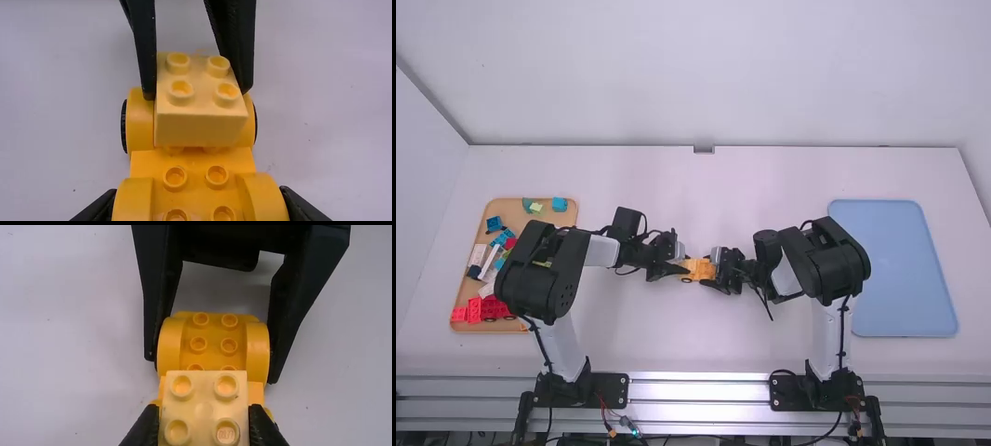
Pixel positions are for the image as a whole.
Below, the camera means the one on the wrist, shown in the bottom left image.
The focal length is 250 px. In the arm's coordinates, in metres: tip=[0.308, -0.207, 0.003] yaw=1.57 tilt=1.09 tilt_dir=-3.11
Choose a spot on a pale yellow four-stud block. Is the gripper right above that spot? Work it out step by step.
Pale yellow four-stud block: pixel (204, 395)
Going straight down, the gripper lands at: (206, 421)
Gap right in the image ≈ 0.000 m
Gap up in the image ≈ 0.007 m
Image right, in the arm's axes = (cos(yaw), sin(yaw)) = (cos(1.57), sin(1.57)) = (0.001, 1.000)
Image up, in the arm's axes = (-sin(yaw), cos(yaw)) = (-1.000, 0.001)
Move = gap right × image right + gap up × image up = 0.000 × (0.001, 1.000) + 0.007 × (-1.000, 0.001) = (-0.007, 0.000) m
Target = tip + move = (0.308, -0.207) + (-0.007, 0.000) = (0.301, -0.207) m
Length of the move = √((-0.007)² + 0.000²) = 0.007 m
Lined up (within 0.02 m)? 0.007 < 0.02, so yes
